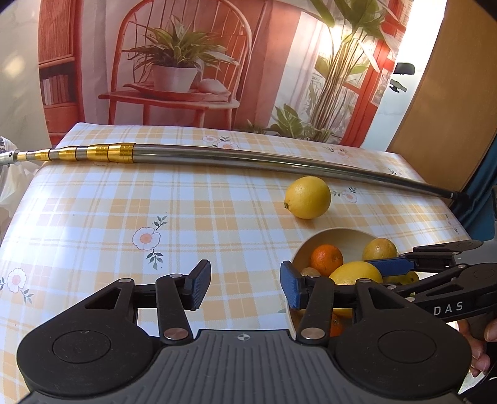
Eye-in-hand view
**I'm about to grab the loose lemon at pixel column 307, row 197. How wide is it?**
61 millimeters

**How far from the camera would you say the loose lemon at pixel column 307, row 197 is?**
277 millimeters

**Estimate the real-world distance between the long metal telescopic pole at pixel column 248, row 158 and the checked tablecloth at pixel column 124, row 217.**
195 millimeters

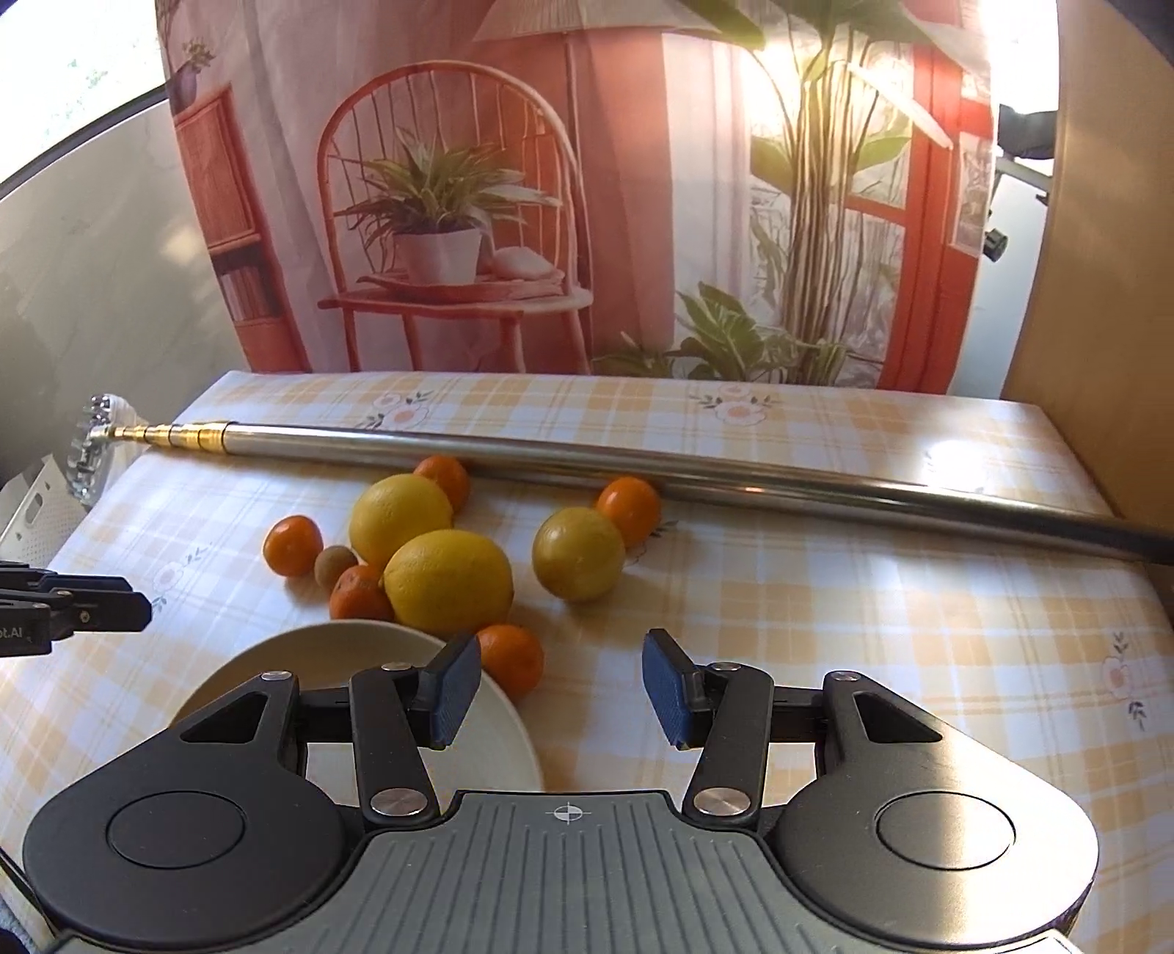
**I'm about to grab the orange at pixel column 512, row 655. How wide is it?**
34 millimeters

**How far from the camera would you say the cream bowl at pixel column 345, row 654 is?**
252 millimeters

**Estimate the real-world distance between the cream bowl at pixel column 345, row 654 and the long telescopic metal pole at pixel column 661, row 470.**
201 millimeters

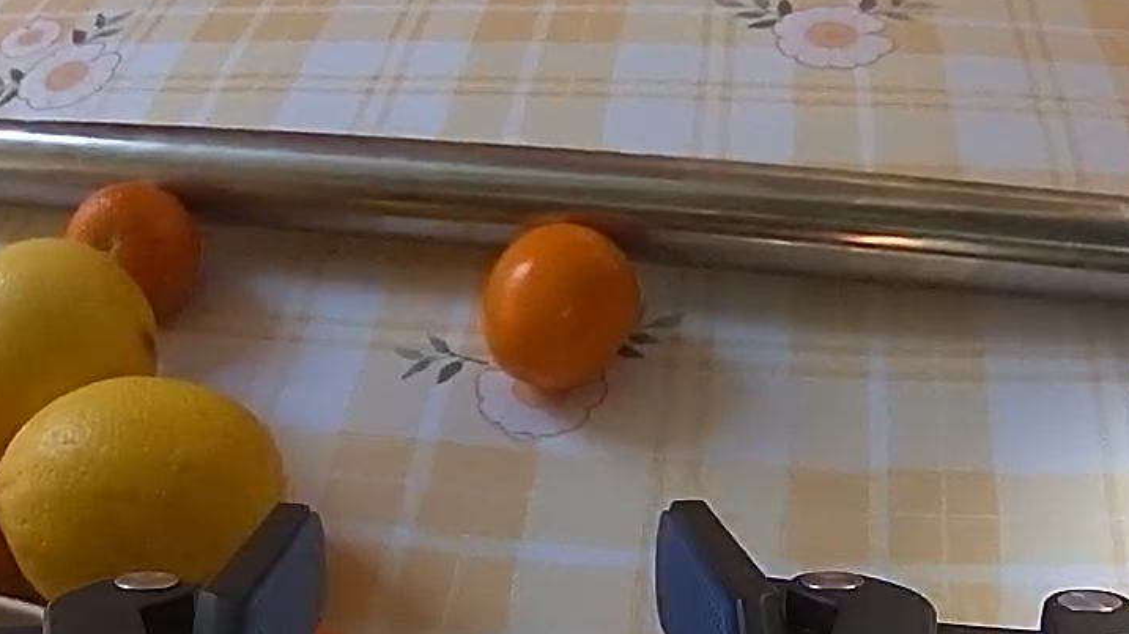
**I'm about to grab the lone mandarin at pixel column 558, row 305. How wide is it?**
37 millimeters

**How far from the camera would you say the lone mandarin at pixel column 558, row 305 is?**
267 millimeters

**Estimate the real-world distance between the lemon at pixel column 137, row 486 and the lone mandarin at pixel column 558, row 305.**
102 millimeters

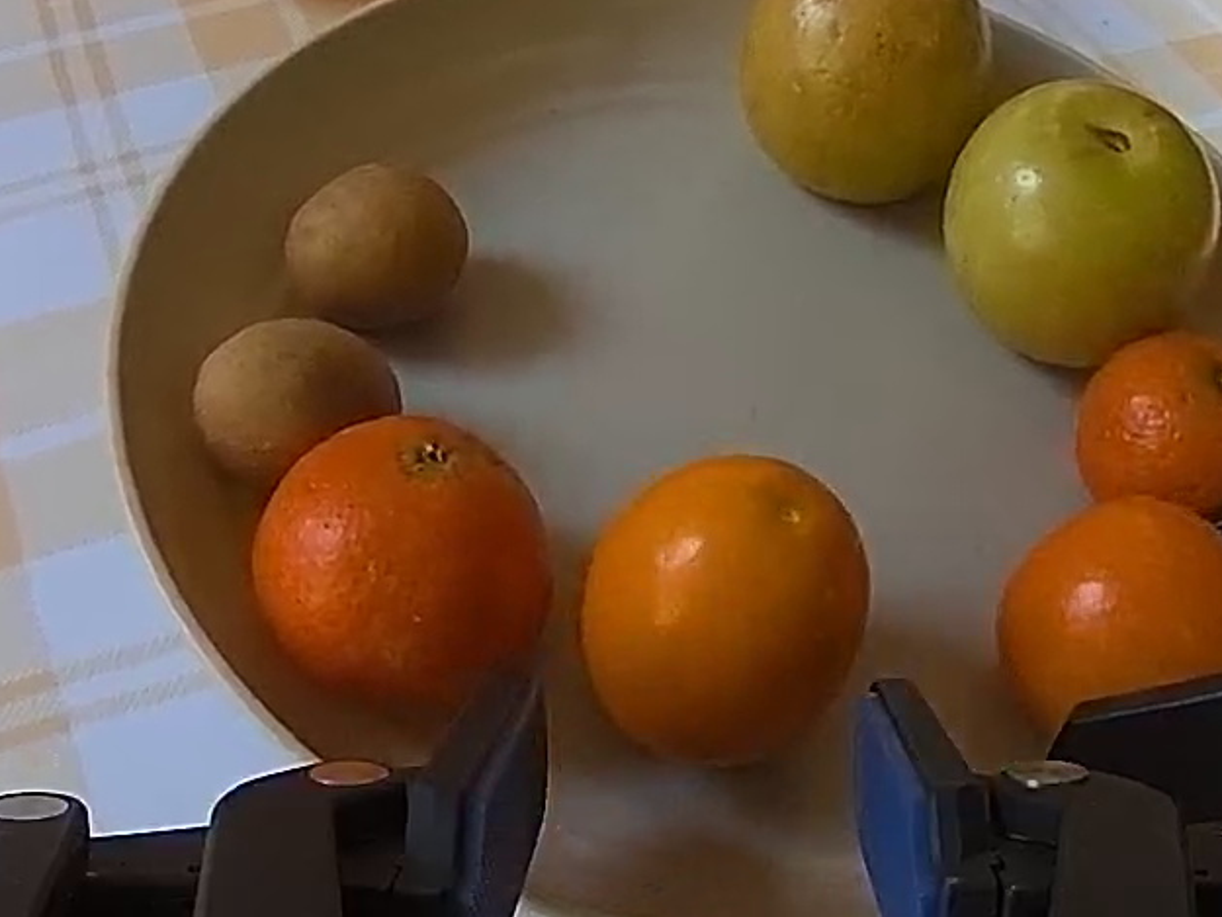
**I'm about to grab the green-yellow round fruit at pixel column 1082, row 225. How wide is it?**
44 millimeters

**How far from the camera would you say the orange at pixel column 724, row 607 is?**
165 millimeters

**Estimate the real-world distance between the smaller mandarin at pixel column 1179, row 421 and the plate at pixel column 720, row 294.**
81 millimeters

